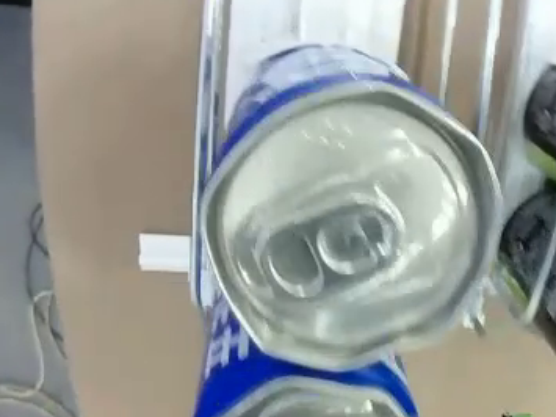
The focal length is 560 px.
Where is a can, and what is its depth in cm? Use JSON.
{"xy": [353, 207], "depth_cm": 9.1}
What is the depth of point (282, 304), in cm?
9.6
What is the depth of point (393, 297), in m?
0.099
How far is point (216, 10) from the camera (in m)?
0.198
